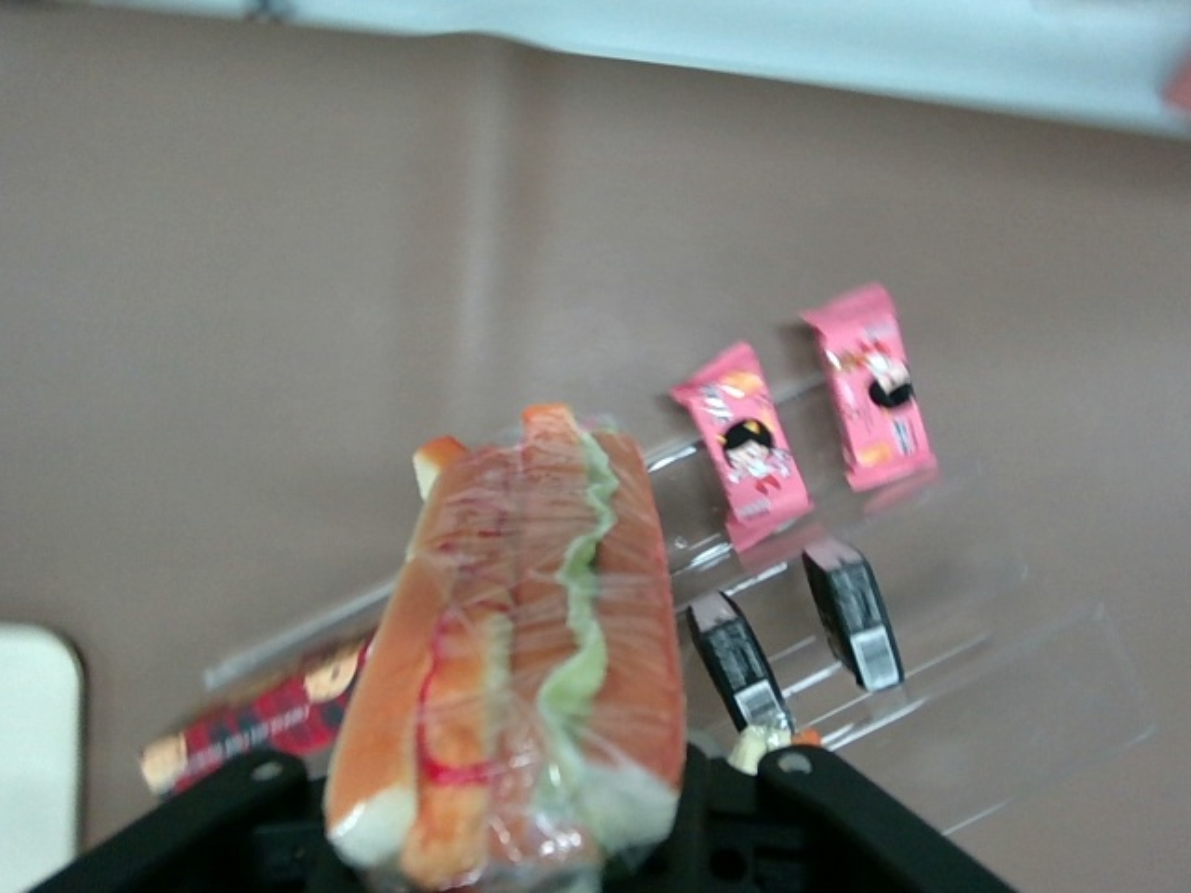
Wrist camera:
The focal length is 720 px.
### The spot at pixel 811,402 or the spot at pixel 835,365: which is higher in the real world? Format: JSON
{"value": "spot at pixel 835,365"}

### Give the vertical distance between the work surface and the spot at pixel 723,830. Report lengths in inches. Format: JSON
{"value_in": 17}

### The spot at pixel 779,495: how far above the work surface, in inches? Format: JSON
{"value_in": 3}

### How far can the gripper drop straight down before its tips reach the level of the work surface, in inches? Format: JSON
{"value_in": 14}

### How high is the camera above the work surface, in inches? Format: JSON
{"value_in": 20}

